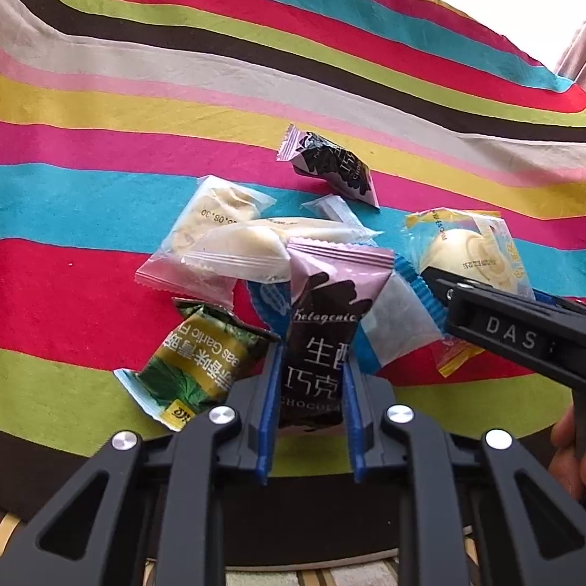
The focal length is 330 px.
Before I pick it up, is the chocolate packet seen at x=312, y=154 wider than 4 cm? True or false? false
